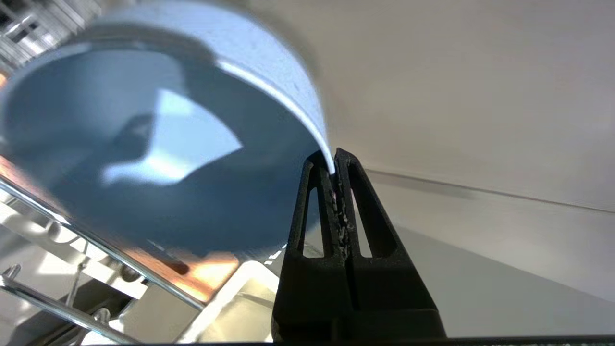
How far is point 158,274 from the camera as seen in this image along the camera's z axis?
8.78 inches

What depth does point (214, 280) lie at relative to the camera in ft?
0.797

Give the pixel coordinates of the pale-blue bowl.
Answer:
[159,143]

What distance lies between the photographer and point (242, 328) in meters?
0.297
